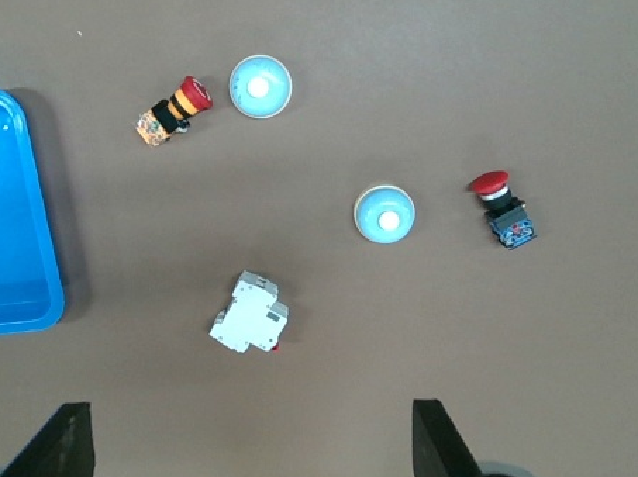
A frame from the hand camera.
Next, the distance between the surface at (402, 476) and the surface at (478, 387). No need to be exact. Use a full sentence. As the crow flies, the surface at (402, 476) to the surface at (478, 387) is 6 inches.
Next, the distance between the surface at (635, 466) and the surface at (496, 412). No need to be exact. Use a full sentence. As the crow flies, the surface at (635, 466) to the surface at (496, 412) is 7 inches.
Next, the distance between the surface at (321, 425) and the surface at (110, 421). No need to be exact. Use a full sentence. As the crow flies, the surface at (321, 425) to the surface at (110, 421) is 10 inches.
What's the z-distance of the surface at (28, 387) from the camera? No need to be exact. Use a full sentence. The depth at the surface at (28, 387) is 25 inches.
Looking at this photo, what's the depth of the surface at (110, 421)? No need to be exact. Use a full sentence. The camera's distance to the surface at (110, 421) comes out to 26 inches.
